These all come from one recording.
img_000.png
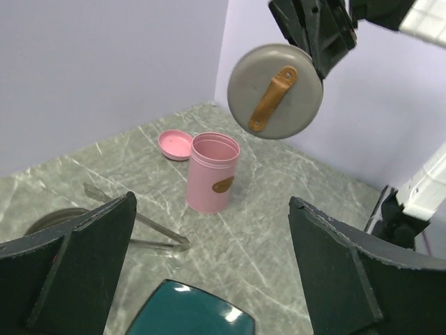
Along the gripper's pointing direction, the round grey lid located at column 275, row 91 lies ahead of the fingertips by 164 millimeters.
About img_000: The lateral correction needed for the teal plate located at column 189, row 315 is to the left.
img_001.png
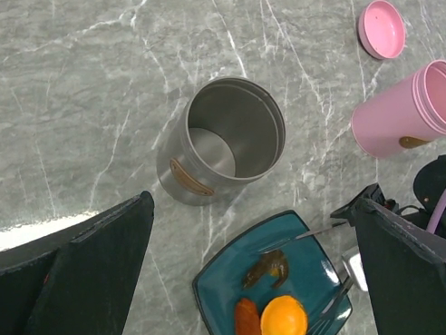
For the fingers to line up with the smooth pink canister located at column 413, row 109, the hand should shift 208 millimeters right.
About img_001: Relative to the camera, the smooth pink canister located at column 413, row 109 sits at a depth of 498 millimeters.
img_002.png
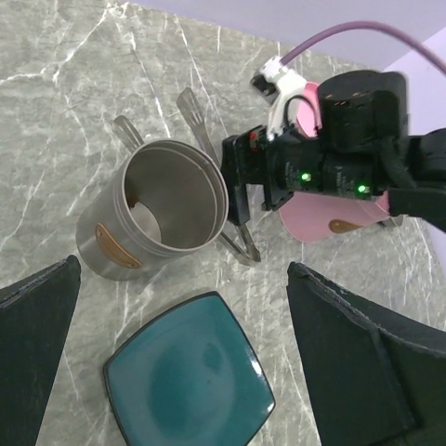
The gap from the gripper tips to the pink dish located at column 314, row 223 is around 443 millimeters.
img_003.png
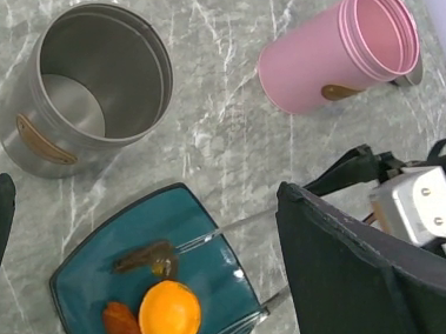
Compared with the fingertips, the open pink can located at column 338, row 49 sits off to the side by 190 millimeters right.
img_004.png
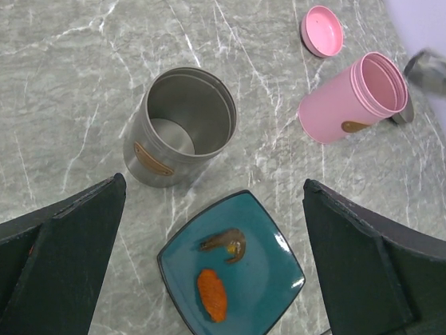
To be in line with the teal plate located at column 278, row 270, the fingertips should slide 85 millimeters right.
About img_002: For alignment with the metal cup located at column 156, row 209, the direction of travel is left.
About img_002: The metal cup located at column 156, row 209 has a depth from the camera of 443 millimeters.
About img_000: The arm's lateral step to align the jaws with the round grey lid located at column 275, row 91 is 60 millimeters right.
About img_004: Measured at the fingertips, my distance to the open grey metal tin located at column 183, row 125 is 325 millimeters.
